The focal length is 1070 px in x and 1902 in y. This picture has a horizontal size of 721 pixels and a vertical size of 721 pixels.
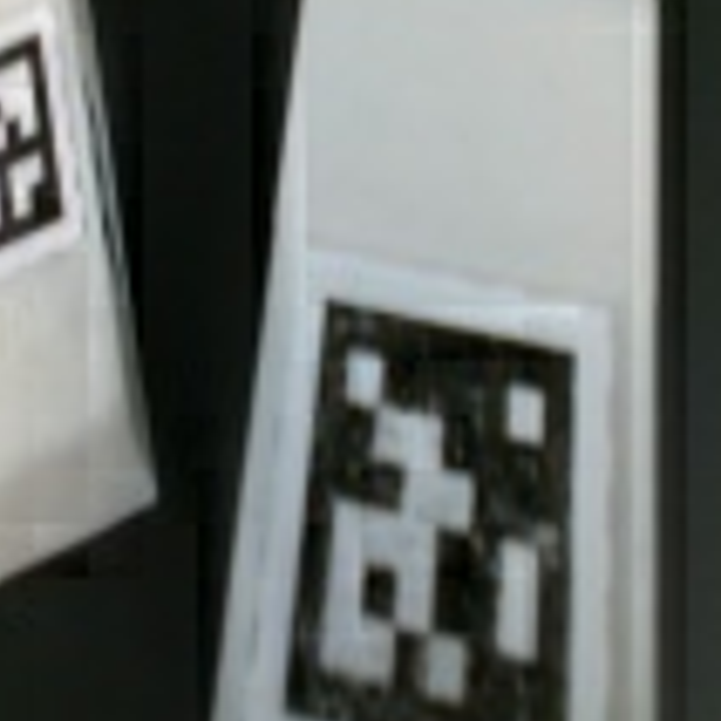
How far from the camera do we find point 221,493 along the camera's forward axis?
190 mm

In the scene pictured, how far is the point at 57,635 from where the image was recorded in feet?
0.604

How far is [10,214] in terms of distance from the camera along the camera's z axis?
167 millimetres

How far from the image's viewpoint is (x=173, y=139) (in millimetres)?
202

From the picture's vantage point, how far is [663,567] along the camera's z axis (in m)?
0.189

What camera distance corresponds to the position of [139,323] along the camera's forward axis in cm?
19.5

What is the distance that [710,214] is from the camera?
20.2 centimetres

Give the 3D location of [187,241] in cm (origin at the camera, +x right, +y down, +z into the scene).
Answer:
(-3.2, -1.2, 19.8)

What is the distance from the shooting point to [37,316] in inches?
6.44

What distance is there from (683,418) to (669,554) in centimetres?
1.5

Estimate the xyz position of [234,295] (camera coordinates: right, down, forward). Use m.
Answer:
(-0.023, -0.007, 0.197)

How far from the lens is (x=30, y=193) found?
16.8 centimetres

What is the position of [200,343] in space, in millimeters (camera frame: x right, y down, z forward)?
(-29, -2, 195)
